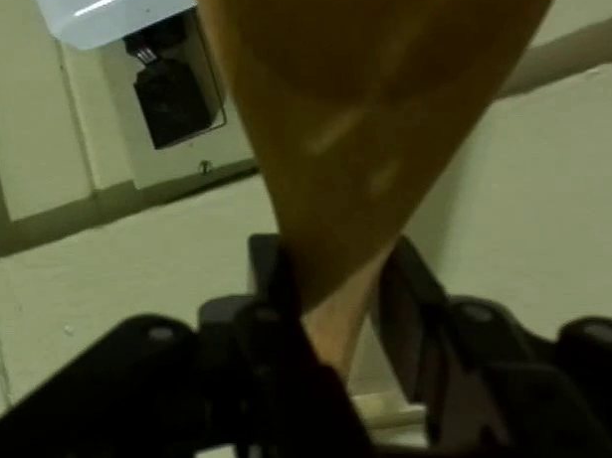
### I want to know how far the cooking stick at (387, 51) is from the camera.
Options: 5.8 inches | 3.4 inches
5.8 inches

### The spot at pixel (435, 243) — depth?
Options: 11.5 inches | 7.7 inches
11.5 inches

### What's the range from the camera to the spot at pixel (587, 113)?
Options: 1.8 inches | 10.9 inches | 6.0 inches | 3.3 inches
10.9 inches

